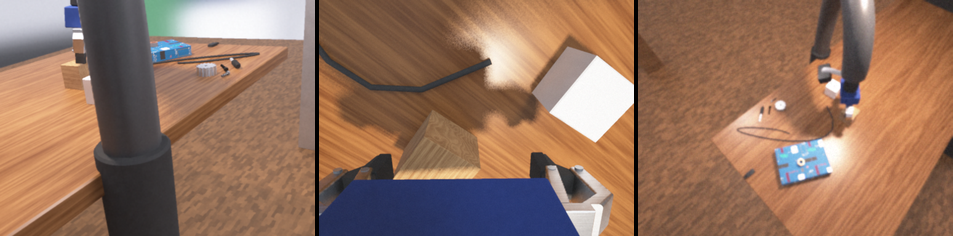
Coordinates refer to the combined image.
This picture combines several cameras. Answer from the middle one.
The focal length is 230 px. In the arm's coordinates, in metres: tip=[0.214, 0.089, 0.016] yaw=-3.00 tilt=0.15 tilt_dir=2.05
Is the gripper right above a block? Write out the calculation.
Block: pixel (439, 152)
Where the gripper would land: (461, 125)
Gap right in the picture ≈ -0.016 m
Gap up in the picture ≈ 0.004 m
Picture right, in the arm's axes = (cos(yaw), sin(yaw)) = (cos(-3.00), sin(-3.00)) = (-0.990, -0.141)
Picture up, in the arm's axes = (-sin(yaw), cos(yaw)) = (0.141, -0.990)
Move = gap right × picture right + gap up × picture up = -0.016 × (-0.990, -0.141) + 0.004 × (0.141, -0.990) = (0.016, -0.002) m
Goal = tip + move = (0.214, 0.089) + (0.016, -0.002) = (0.230, 0.087) m
Length of the move = √(0.016² + (-0.002)²) = 0.016 m
Lined up (within 0.02 m)? 0.016 < 0.02, so yes
